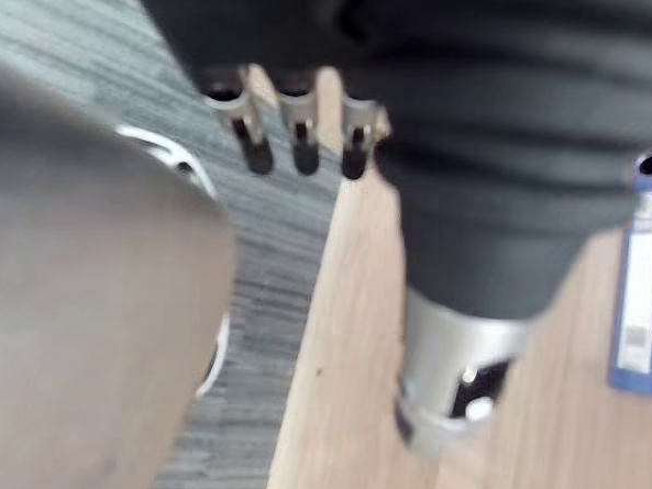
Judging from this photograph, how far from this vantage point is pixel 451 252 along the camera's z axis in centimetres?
9.1

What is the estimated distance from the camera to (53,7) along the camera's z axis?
527mm

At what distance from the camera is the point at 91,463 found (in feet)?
0.349

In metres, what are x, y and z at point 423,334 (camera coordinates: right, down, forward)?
(0.035, 0.032, 0.116)

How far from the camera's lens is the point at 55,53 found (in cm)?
52.4

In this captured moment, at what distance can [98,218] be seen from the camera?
10.1 centimetres

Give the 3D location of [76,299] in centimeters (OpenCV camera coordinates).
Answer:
(-7.0, 1.5, 9.6)

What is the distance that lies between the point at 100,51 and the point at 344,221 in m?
0.479

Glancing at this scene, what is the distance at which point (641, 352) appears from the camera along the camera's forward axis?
0.281 m

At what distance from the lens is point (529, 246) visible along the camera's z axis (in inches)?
3.20

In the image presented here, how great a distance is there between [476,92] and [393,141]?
0.086 ft

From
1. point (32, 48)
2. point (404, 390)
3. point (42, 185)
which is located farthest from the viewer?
point (32, 48)

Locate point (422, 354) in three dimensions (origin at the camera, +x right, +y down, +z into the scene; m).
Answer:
(0.036, 0.041, 0.121)

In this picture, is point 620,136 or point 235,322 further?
point 235,322

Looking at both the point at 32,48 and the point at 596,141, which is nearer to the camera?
the point at 596,141

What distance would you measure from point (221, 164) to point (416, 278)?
0.578 meters

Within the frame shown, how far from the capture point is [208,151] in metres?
0.610

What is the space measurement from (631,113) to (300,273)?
2.028 feet

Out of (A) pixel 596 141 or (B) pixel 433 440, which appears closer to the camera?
(A) pixel 596 141

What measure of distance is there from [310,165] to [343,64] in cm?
12.8

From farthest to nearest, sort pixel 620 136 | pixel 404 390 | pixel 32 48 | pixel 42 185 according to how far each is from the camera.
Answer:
pixel 32 48
pixel 404 390
pixel 42 185
pixel 620 136

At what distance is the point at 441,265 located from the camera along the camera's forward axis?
9.6 cm

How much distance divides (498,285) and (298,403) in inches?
22.48
